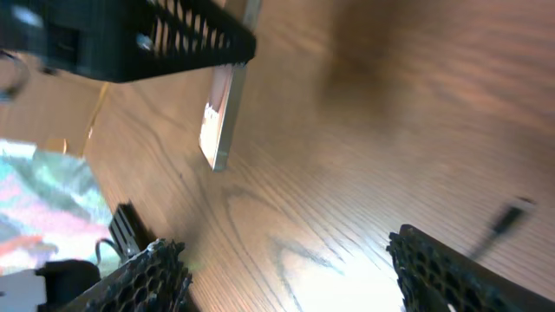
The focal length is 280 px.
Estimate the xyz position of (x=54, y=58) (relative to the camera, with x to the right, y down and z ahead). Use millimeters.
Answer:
(-94, -41, 119)

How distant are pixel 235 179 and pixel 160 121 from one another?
0.840 ft

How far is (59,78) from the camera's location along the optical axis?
706 millimetres

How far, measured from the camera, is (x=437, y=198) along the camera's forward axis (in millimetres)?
233

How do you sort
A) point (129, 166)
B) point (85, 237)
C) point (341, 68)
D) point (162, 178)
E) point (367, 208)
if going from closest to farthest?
1. point (367, 208)
2. point (341, 68)
3. point (162, 178)
4. point (129, 166)
5. point (85, 237)

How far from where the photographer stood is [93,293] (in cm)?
6.2

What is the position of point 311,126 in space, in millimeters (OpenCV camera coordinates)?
(43, -33, 327)

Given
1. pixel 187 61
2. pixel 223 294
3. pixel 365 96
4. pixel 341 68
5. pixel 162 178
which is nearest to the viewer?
pixel 187 61

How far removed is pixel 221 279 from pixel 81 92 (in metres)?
0.68

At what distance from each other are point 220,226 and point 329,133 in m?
0.20

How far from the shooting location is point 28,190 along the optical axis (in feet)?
2.57

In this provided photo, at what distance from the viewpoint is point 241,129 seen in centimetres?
40.2

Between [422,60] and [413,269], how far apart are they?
238 millimetres

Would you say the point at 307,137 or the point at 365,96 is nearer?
the point at 365,96

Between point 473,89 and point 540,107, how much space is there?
4.5 cm

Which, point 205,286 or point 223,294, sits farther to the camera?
point 205,286

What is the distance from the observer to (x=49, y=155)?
0.78 metres

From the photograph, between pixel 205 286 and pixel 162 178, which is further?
pixel 162 178

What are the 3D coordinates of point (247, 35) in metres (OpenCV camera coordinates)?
(-0.016, -0.068, 0.160)

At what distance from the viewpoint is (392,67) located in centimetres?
27.8

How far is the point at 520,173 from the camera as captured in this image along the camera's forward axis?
20.3cm

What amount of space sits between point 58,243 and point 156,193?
2.168ft

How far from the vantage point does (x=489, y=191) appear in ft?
0.70
